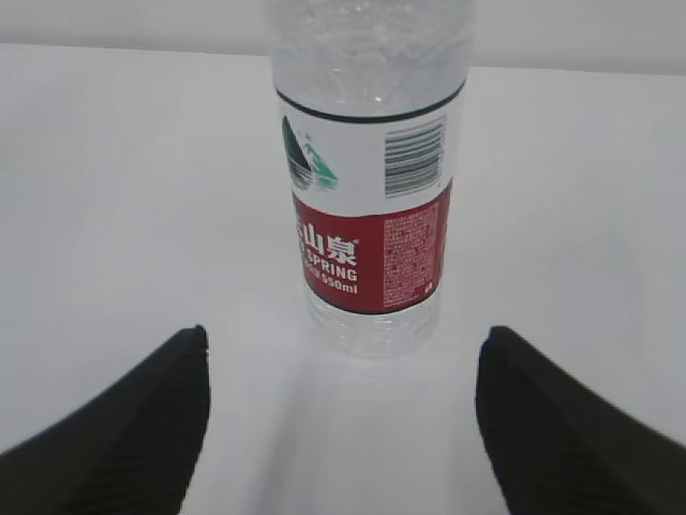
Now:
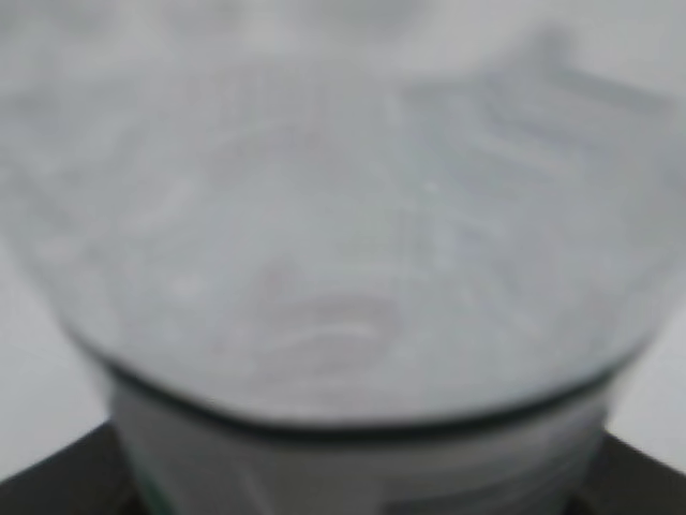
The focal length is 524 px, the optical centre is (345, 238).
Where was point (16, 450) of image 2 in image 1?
[22, 279]
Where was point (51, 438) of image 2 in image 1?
[53, 266]
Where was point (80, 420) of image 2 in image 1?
[76, 250]
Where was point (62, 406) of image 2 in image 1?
[56, 243]
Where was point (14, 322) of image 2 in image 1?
out of view
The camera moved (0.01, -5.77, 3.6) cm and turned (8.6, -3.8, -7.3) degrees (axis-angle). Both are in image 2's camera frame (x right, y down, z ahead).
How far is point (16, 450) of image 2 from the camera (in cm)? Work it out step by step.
Same point in image 1: (22, 279)
Lens distortion: small
Without the rotation = (22, 279) rotated by (-8.6, 3.8, 7.3) degrees = (56, 318)
Parallax in y = 318 - 450 = -132 px
Pixels from centre = 318 - 238 = 80 px
Depth = (focal length * move down - pixels from centre * move ahead) / parallax = (524 * (-5.77) - 80 * 3.6) / (-132) = (-3023.48 - 288) / (-132) = -3311.48 / (-132) = 25.1 cm
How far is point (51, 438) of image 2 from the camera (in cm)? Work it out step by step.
Same point in image 1: (53, 266)
Lens distortion: small
Without the rotation = (53, 266) rotated by (-8.6, 3.8, 7.3) degrees = (87, 309)
Parallax in y = 309 - 438 = -129 px
Pixels from centre = 309 - 238 = 71 px
Depth = (focal length * move down - pixels from centre * move ahead) / parallax = (524 * (-5.77) - 71 * 3.6) / (-129) = (-3023.48 - 255.6) / (-129) = -3279.08 / (-129) = 25.4 cm
